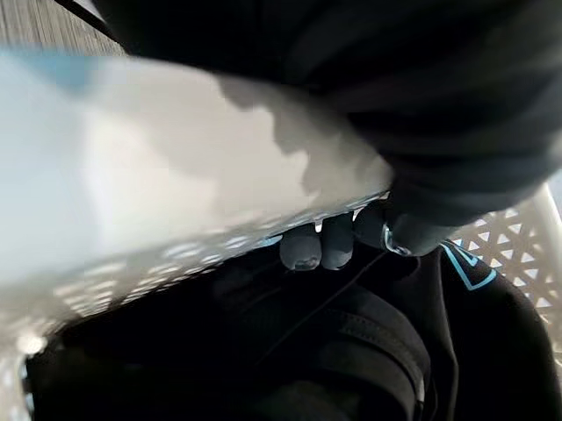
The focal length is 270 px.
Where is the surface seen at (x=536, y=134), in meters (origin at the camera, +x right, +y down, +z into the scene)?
(0.048, -0.018, 0.053)

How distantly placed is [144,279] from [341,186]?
6.9 cm

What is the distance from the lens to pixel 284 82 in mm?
62

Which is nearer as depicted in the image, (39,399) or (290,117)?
(290,117)

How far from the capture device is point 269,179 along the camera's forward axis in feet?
0.214

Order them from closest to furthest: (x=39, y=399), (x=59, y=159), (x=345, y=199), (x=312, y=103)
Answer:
(x=59, y=159)
(x=312, y=103)
(x=345, y=199)
(x=39, y=399)

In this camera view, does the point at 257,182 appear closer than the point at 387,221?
Yes

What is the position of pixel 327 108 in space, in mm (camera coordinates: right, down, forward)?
(10, -28, 66)

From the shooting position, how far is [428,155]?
65 mm

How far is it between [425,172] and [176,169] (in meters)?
0.059

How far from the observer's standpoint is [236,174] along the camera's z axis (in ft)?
0.197

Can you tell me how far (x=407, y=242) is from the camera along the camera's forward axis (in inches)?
4.10

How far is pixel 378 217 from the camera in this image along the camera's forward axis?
4.51 inches

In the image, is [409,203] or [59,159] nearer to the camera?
[59,159]

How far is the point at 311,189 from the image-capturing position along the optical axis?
0.074m

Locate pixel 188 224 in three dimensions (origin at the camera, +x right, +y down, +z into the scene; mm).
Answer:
(-20, -1, 56)

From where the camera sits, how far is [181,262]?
84mm

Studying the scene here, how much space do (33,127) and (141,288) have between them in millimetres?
79

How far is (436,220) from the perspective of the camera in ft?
0.285

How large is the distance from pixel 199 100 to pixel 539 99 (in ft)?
0.197

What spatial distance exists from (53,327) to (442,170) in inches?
5.75

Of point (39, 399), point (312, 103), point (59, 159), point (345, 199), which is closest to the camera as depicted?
point (59, 159)
